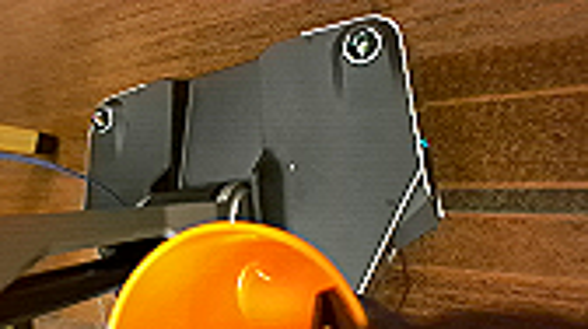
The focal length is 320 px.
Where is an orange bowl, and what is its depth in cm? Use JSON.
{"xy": [232, 274], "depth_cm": 16.0}
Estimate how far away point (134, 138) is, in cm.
62.6
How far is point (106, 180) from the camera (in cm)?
63.7
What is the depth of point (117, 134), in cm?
64.6
